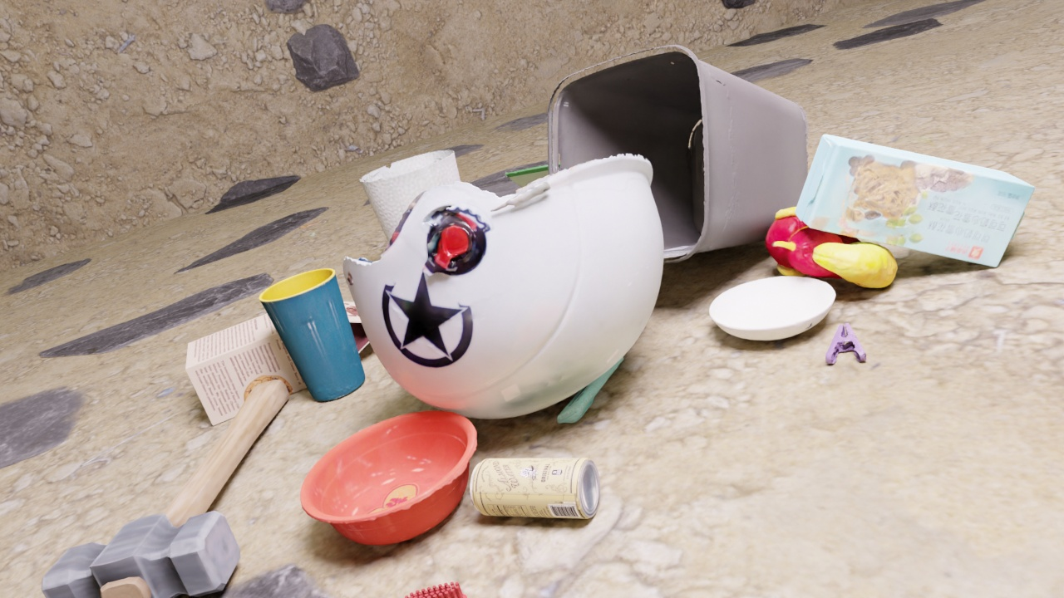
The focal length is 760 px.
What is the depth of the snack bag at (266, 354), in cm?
85.8
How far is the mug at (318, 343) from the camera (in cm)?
78.2
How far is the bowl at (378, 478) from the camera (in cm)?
54.7
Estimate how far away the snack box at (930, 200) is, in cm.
65.8
